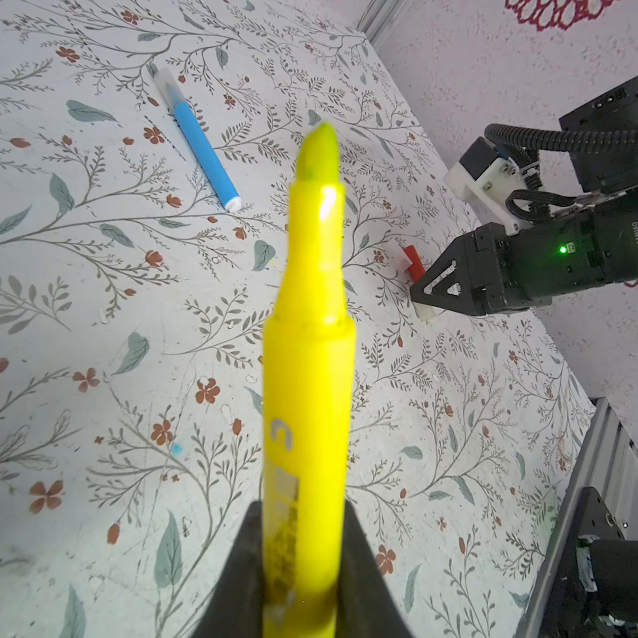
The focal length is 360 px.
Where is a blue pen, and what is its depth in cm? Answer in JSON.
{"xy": [168, 87], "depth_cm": 31.2}
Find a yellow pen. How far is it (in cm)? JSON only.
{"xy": [295, 428], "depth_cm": 5.7}
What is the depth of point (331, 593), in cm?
6.3
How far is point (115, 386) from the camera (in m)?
0.206
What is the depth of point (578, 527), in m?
0.382
